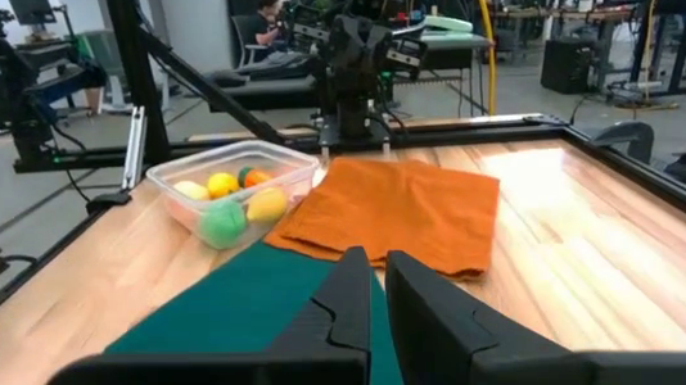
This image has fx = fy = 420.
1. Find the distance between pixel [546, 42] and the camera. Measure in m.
~4.42 m
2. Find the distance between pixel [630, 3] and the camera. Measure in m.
~3.84 m
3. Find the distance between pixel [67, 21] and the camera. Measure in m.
~4.26 m
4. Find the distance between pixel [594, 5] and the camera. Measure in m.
~4.25 m
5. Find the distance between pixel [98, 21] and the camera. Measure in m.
~4.44 m
